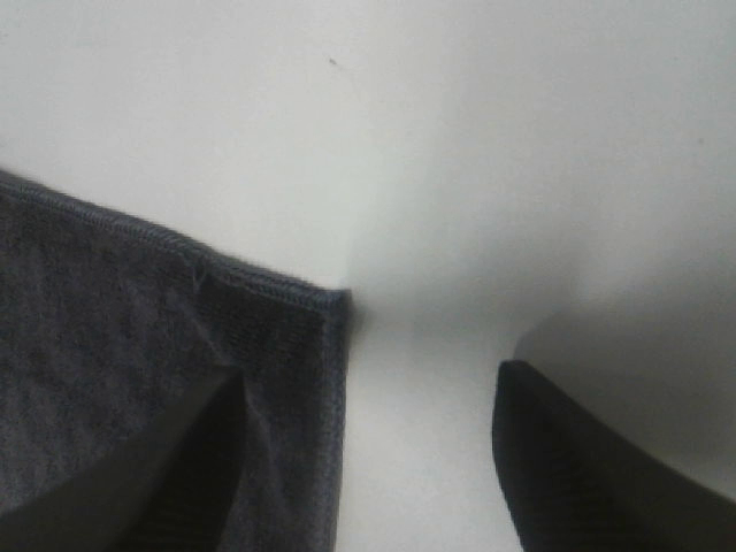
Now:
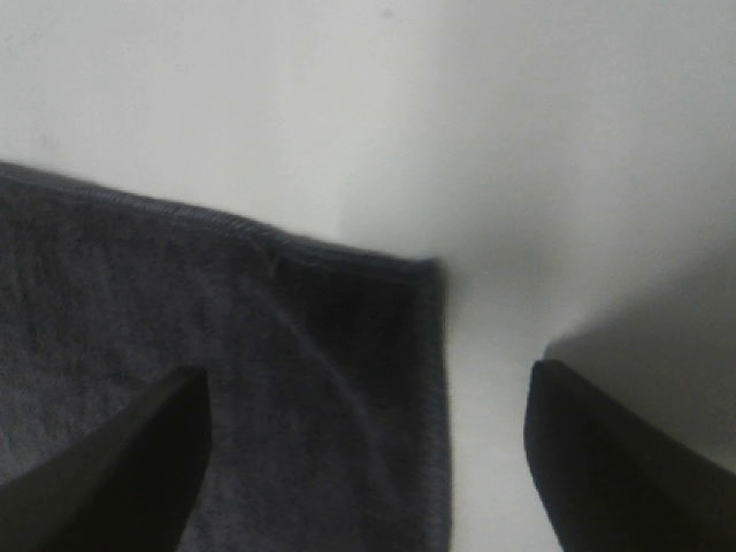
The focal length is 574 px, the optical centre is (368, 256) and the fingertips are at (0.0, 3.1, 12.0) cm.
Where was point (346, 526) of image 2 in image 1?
[240, 536]
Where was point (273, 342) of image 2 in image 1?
[191, 355]
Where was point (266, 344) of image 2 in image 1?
[184, 357]
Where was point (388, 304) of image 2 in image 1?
[301, 327]
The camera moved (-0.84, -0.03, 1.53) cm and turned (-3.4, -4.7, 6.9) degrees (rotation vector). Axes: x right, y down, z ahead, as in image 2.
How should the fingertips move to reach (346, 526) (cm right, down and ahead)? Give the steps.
In image 1: (240, 536)
Lens distortion: small
Without the rotation = (240, 536) rotated by (3.4, 4.7, -6.9) degrees = (322, 502)
Parallax in x = 322 - 346 = -24 px
Pixels from centre = 322 - 368 = -46 px
Depth = (focal length × move right - pixels from centre × move ahead) / parallax = (574 × (-0.84) - (-46) × 1.53) / (-24) = (-482.16 - (-70.38)) / (-24) = -411.78 / (-24) = 17.2 cm
Right of the camera = (x - centre x) × depth / focal length = (346 - 368) × 17.2 / 574 = -0.7 cm
Down from the camera = (y - centre y) × depth / focal length = (526 - 256) × 17.2 / 574 = 8.1 cm
Offset = (right, down, depth) - fingertips = (-0.7, 8.1, 17.2) - (0.0, 3.1, 12.0) = (-0.7, 5.0, 5.2) cm
Is that point where the fingertips would close? no
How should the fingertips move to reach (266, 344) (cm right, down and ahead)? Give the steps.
In image 1: (184, 357)
Lens distortion: small
Without the rotation = (184, 357) rotated by (3.4, 4.7, -6.9) degrees = (247, 338)
Parallax in x = 247 - 266 = -19 px
Pixels from centre = 247 - 368 = -121 px
Depth = (focal length × move right - pixels from centre × move ahead) / parallax = (574 × (-0.84) - (-121) × 1.53) / (-19) = (-482.16 - (-185.13)) / (-19) = -297.03 / (-19) = 15.6 cm
Right of the camera = (x - centre x) × depth / focal length = (266 - 368) × 15.6 / 574 = -2.8 cm
Down from the camera = (y - centre y) × depth / focal length = (344 - 256) × 15.6 / 574 = 2.4 cm
Offset = (right, down, depth) - fingertips = (-2.8, 2.4, 15.6) - (0.0, 3.1, 12.0) = (-2.8, -0.7, 3.6) cm
Is that point where the fingertips would close? no
